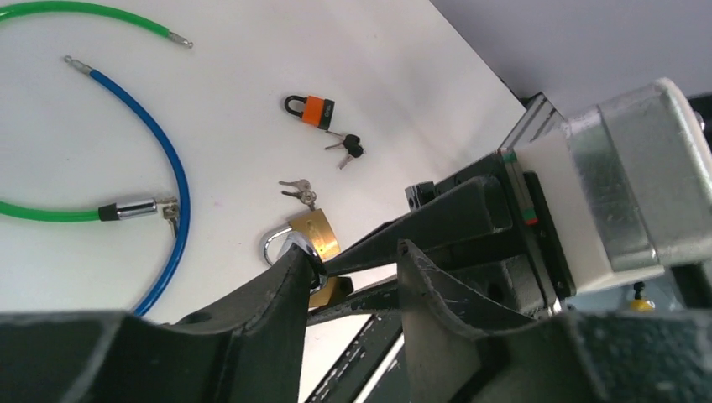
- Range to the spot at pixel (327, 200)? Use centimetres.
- 53.1 centimetres
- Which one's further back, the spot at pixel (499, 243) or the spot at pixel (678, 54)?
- The spot at pixel (678, 54)
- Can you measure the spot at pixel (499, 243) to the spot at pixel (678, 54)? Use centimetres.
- 68.9 centimetres
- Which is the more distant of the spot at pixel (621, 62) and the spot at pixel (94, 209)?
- The spot at pixel (621, 62)
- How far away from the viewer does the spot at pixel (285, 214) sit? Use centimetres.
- 50.3 centimetres
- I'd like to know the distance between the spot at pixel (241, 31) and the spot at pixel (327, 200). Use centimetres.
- 29.0 centimetres
